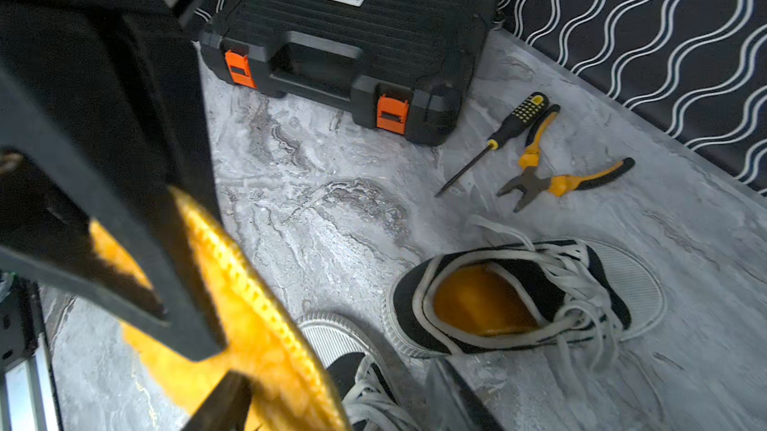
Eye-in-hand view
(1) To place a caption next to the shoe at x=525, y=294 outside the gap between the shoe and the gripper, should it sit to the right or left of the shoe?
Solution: right
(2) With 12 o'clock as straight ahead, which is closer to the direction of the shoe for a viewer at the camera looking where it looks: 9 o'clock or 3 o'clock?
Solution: 3 o'clock
